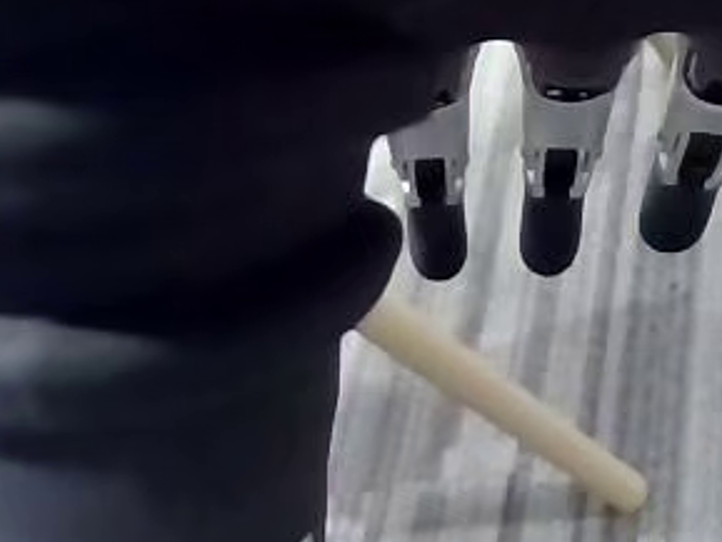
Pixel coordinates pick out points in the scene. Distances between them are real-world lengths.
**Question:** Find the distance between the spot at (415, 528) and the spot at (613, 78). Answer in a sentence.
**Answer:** The 3D distance between the spot at (415, 528) and the spot at (613, 78) comes to 0.436 meters.

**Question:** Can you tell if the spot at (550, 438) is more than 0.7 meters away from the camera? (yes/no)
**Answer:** No.

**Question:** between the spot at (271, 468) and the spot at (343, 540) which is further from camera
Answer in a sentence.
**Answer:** Between the spot at (271, 468) and the spot at (343, 540), the greater distance from the camera belongs to the spot at (343, 540).

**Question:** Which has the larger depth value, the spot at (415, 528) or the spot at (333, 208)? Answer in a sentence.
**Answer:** Looking at the spot at (415, 528) and the spot at (333, 208), the one further back is the spot at (415, 528).

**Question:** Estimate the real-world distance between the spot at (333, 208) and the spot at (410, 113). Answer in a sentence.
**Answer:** The spot at (333, 208) and the spot at (410, 113) are 0.011 meters apart.

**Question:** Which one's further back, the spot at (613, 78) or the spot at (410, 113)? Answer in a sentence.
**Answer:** Seen from the camera, of the spot at (613, 78) and the spot at (410, 113) the further one is the spot at (613, 78).

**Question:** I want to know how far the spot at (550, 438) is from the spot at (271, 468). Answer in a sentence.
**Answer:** The spot at (550, 438) and the spot at (271, 468) sit about 0.351 meters from each other.

